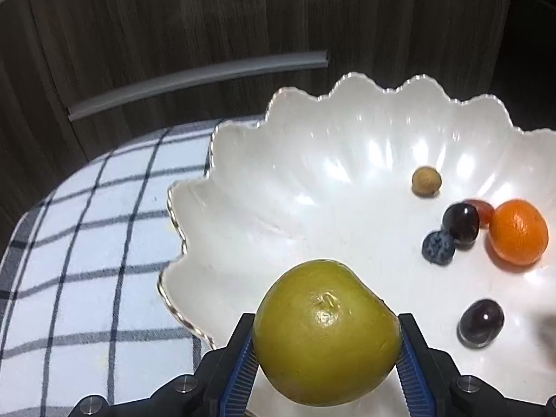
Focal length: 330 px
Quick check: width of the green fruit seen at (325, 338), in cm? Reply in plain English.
The width across the green fruit seen at (325, 338) works out to 4.3 cm.
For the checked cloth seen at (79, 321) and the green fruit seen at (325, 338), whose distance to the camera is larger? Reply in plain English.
Checking the checked cloth seen at (79, 321) against the green fruit seen at (325, 338), the farther from the camera turns out to be the checked cloth.
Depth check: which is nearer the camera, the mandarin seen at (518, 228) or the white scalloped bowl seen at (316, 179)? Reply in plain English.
Between the mandarin seen at (518, 228) and the white scalloped bowl seen at (316, 179), the one that comes first in depth is the mandarin.
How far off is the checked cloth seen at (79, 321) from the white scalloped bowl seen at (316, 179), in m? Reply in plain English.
The actual distance between the white scalloped bowl seen at (316, 179) and the checked cloth seen at (79, 321) is close to 0.210 m.
